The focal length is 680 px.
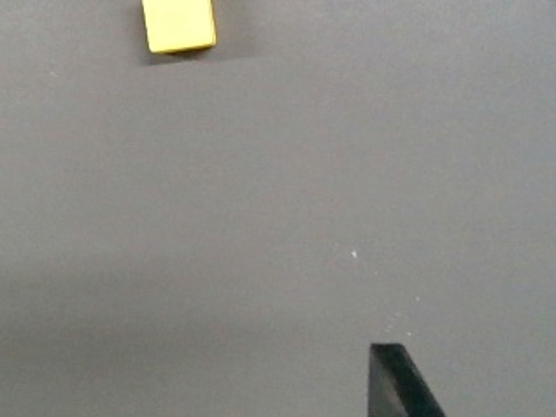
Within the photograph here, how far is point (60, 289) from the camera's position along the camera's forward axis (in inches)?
23.53

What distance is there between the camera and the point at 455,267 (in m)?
0.604

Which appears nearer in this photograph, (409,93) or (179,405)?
(409,93)

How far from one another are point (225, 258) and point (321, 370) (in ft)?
0.426

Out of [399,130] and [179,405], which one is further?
[179,405]

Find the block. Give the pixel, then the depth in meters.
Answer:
[178,18], 0.506 meters

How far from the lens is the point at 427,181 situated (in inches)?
23.16

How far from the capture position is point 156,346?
0.611 metres

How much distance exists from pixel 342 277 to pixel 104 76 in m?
0.268

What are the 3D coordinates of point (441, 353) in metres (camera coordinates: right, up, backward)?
(0.138, -0.122, -0.619)

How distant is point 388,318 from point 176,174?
0.220m

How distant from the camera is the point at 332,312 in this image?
0.609 m

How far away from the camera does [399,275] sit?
1.982 ft

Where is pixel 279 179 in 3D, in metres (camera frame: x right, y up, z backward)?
(0.000, 0.025, -0.584)

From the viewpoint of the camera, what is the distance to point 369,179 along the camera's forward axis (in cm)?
58.6

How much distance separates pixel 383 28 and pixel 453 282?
0.224 m

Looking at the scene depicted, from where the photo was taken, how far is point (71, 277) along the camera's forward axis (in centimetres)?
59.6

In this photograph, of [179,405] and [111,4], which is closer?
[111,4]
